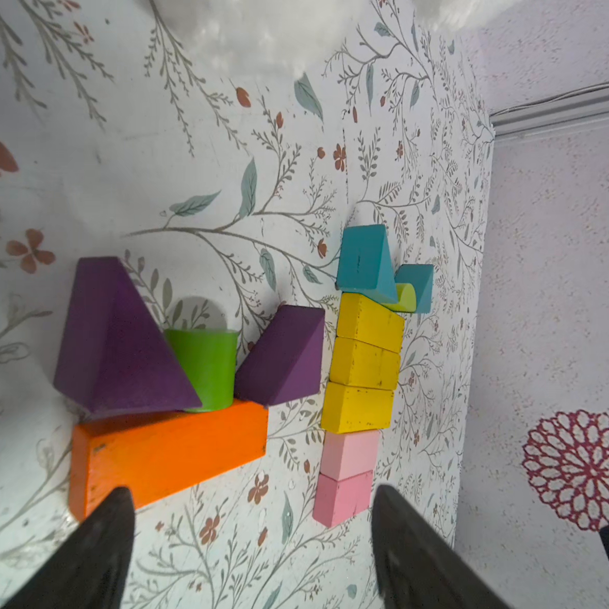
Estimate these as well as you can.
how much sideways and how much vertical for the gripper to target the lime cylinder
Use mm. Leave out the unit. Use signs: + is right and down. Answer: -16, -9
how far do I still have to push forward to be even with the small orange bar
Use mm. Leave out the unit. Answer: 23
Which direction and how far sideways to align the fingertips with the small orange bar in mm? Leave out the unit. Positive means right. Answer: -35
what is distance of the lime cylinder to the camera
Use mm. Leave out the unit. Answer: 137
